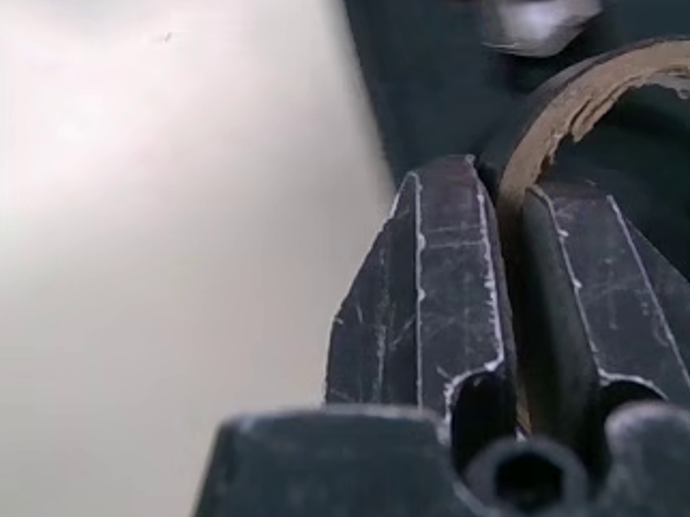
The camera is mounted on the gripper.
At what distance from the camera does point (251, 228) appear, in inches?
Roughly 7.2 in

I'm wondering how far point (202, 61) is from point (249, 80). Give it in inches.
Roughly 0.5 in

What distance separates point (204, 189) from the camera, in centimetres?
Roughly 18.7 cm

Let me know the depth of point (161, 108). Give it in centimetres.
Roughly 19.2 cm

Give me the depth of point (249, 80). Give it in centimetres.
Roughly 18.7 cm

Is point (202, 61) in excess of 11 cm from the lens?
Yep

